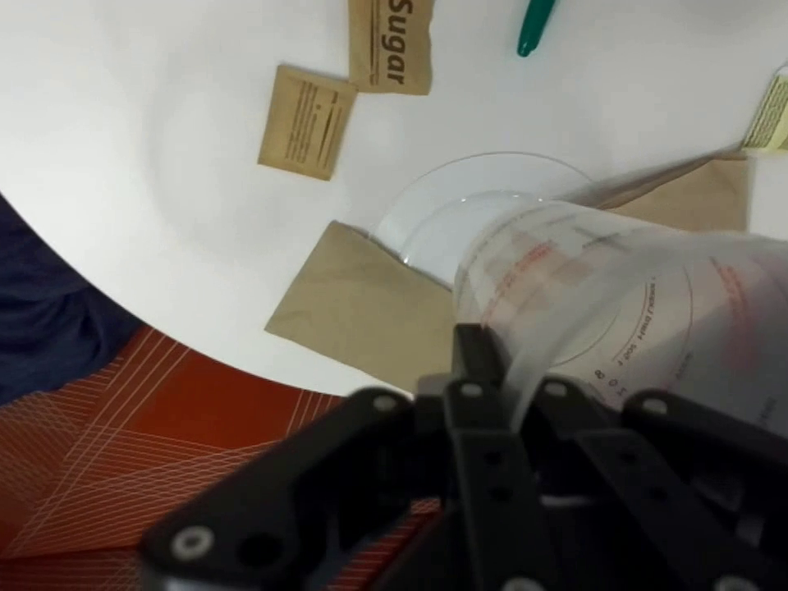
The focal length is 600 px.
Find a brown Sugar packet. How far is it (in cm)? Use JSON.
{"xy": [377, 48], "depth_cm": 33.9}
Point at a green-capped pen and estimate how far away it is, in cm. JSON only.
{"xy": [531, 29], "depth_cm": 33.2}
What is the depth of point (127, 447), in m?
0.907
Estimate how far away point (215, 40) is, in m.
0.341
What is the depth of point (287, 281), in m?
0.430
